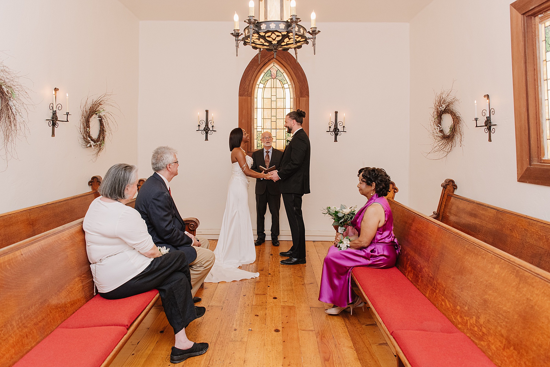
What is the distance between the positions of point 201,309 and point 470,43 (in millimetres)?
4281

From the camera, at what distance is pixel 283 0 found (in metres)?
3.11

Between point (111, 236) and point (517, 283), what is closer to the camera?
point (517, 283)

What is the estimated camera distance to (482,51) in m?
4.07

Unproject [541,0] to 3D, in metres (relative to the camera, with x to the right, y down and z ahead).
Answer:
(2.30, -1.57, 3.10)

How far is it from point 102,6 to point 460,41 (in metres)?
4.85

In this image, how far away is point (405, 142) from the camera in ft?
21.2

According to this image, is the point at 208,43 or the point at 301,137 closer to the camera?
the point at 301,137

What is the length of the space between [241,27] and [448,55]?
3.51 meters

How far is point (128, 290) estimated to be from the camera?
2.53 metres

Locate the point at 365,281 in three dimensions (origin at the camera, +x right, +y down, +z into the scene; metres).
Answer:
(0.74, 0.81, 2.95)

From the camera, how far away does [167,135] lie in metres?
6.48

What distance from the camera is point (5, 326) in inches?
67.5

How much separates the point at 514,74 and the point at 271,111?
4.01 metres

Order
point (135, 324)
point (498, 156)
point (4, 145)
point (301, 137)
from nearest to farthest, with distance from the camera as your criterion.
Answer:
point (135, 324) < point (4, 145) < point (498, 156) < point (301, 137)

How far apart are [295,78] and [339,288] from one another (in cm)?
421

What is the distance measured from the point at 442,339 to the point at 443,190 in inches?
109

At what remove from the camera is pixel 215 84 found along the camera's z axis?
6.44m

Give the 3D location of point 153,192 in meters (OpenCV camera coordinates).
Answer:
(-1.04, 0.08, 3.08)

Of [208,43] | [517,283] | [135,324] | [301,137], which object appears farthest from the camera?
[208,43]

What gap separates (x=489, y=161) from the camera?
3.98 metres

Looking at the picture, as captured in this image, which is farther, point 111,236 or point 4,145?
point 4,145

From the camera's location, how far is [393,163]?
6.47 metres
